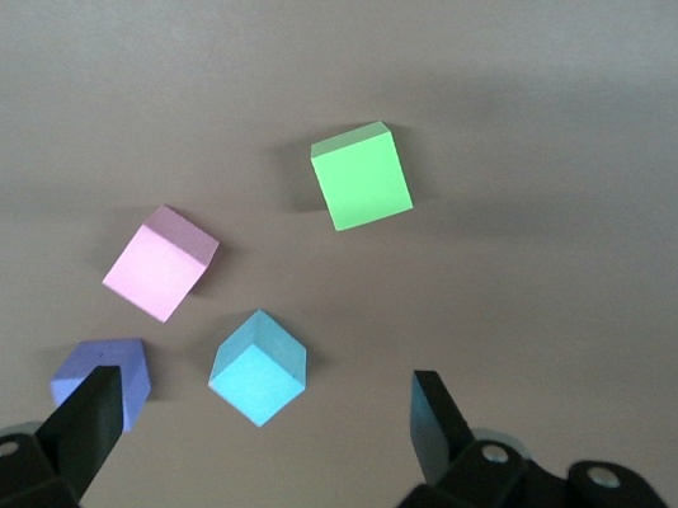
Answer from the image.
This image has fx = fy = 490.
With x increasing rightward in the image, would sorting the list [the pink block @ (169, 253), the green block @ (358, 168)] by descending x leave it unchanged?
no
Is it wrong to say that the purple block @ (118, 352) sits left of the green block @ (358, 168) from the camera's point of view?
no
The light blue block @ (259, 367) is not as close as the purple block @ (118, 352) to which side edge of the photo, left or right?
left
